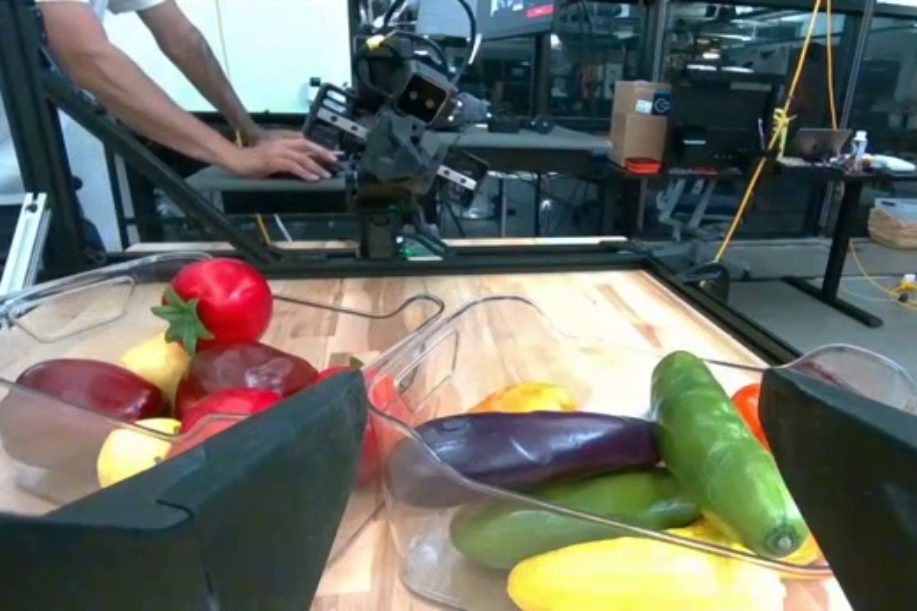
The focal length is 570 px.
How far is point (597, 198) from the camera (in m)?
3.244
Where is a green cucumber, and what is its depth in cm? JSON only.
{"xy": [717, 460], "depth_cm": 22.7}
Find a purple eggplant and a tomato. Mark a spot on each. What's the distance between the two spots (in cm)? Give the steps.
Purple eggplant: at (518, 451), depth ≈ 27.5 cm
Tomato: at (217, 310), depth ≈ 37.9 cm
Offset across the image ≈ 21.1 cm
Depth offset = 37.9 - 27.5 = 10.4 cm
Straight-line distance = √(offset across the image² + depth offset²) = √(21.1² + 10.4²) = 23.5 cm
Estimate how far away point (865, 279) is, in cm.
355.6
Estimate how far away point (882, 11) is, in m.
3.742
